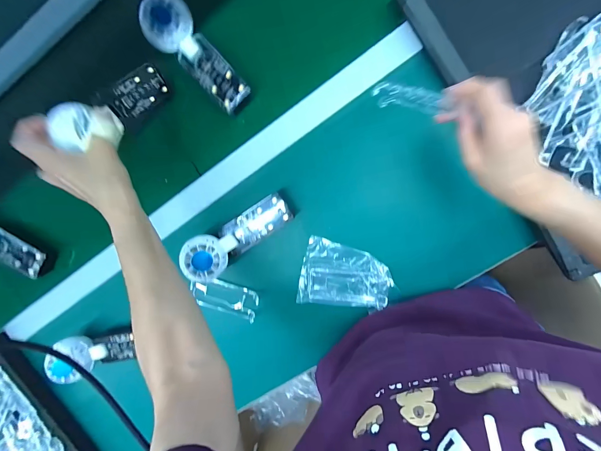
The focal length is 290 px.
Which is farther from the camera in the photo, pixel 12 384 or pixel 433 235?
pixel 12 384

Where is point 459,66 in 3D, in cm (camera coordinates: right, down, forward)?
(19.4, -19.5, 35.0)

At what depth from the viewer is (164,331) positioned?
278mm

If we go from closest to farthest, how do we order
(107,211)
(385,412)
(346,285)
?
(385,412) < (107,211) < (346,285)

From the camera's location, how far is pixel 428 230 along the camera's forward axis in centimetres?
43.7

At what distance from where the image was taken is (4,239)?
45.3cm

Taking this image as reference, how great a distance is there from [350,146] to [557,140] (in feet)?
0.832

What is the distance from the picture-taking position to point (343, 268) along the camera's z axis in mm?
414

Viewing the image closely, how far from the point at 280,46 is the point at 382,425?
457 mm

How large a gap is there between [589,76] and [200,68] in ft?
1.519

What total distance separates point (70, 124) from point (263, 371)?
468 millimetres

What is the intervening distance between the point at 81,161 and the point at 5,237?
294mm

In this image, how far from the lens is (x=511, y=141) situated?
0.255 m

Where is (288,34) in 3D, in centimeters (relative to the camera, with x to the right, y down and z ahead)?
(-1.8, -27.7, 41.5)

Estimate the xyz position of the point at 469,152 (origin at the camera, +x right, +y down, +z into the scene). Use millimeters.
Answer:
(168, -73, 285)

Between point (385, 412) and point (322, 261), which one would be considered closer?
point (385, 412)

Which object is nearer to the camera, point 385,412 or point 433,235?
point 385,412

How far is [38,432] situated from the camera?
50.4cm

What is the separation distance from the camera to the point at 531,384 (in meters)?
0.155

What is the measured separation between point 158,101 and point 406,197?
392 mm

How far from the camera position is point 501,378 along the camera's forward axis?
15.8 cm

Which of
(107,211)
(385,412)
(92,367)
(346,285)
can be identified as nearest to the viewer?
(385,412)

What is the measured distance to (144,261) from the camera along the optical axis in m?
0.297
